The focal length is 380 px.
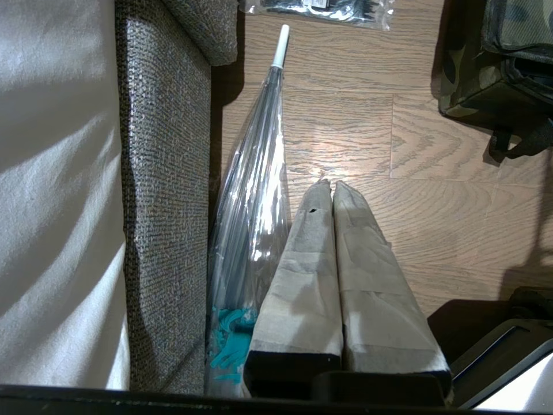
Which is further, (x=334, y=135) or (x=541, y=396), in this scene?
(x=334, y=135)

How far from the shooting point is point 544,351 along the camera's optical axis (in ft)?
1.034

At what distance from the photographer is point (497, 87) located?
1.373ft

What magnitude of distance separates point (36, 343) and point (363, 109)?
518mm

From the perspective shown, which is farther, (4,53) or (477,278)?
(477,278)

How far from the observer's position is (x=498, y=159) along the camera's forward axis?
1.831ft

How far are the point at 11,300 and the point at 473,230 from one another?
1.905 ft

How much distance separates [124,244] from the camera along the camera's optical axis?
0.879 ft

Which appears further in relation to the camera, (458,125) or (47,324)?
(458,125)

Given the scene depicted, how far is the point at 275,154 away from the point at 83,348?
0.397 meters

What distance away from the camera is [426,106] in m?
0.570

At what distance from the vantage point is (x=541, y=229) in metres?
0.555

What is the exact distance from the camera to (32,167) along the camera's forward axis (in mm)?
175

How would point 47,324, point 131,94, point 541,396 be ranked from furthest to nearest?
point 541,396, point 131,94, point 47,324

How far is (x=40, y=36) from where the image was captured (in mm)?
179

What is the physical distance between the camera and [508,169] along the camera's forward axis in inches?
22.01

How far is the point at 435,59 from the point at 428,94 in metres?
0.057

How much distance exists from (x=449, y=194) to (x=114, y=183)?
0.490m

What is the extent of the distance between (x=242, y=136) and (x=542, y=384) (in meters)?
0.483

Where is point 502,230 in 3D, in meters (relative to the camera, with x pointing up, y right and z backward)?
(-0.035, 0.352, -0.560)

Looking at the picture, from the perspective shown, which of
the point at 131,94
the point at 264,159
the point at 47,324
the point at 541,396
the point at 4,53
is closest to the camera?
the point at 4,53

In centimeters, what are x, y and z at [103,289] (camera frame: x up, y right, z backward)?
(-5.1, -10.7, -23.6)

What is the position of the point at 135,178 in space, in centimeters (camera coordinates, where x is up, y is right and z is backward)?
(2.1, -10.3, -28.0)
